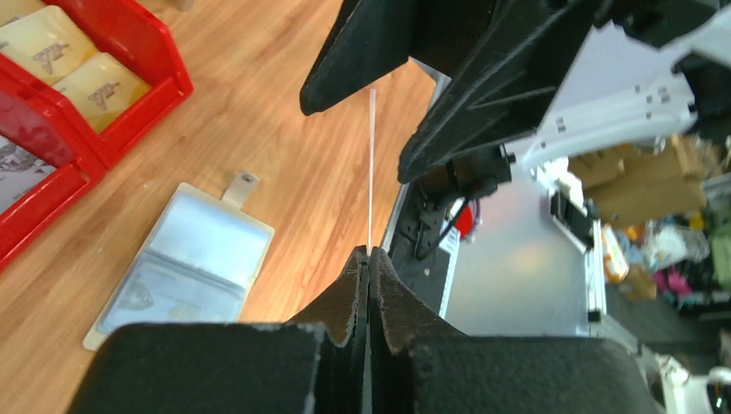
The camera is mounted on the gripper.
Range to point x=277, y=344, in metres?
Around 0.032 m.
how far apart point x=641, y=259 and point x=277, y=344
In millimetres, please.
Looks like 4232 mm.
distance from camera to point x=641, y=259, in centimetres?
I'd estimate 341.5 cm.
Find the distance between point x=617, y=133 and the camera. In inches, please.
Around 16.4 in.
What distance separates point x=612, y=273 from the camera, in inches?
112.6 in or so.
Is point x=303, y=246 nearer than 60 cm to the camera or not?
yes
